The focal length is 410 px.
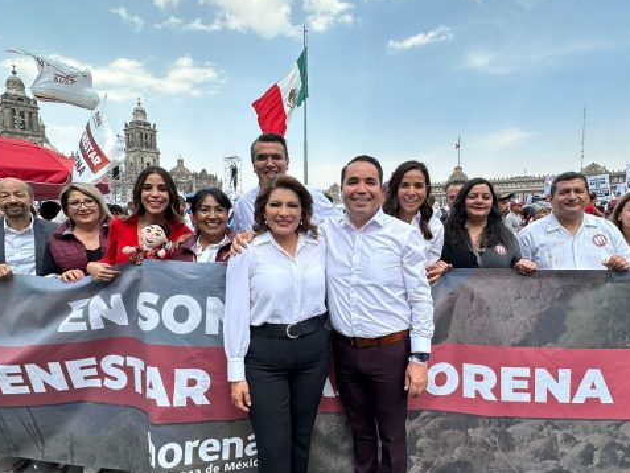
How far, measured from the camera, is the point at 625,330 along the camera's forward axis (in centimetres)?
245

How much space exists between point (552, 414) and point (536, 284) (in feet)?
2.73

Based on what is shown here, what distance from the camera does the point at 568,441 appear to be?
98.6 inches

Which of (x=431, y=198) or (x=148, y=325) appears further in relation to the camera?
(x=431, y=198)

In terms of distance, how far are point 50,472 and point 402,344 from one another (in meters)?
2.70

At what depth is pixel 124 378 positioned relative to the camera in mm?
2730

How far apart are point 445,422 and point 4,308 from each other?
10.3 ft

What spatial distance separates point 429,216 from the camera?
3.01 meters

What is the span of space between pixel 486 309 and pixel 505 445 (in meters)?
0.89

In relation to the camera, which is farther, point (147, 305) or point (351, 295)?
point (147, 305)

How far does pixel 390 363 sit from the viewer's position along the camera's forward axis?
2160 mm

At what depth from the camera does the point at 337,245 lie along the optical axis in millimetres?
2236

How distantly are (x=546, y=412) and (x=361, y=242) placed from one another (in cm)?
168

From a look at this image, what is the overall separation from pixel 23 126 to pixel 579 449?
87515mm

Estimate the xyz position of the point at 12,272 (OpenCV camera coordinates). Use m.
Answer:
(-2.10, 0.26, 2.94)

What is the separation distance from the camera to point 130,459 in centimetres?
272

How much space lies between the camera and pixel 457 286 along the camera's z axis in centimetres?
260

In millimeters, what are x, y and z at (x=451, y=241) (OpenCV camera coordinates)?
(1024, 38, 3018)

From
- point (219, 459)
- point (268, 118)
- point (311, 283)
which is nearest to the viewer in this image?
point (311, 283)

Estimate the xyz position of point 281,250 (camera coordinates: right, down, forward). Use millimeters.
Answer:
(-167, 75, 2137)

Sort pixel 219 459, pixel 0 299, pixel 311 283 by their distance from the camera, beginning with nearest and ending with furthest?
pixel 311 283
pixel 219 459
pixel 0 299

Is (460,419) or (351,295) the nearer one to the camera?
(351,295)

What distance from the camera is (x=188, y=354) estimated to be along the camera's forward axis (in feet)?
8.20
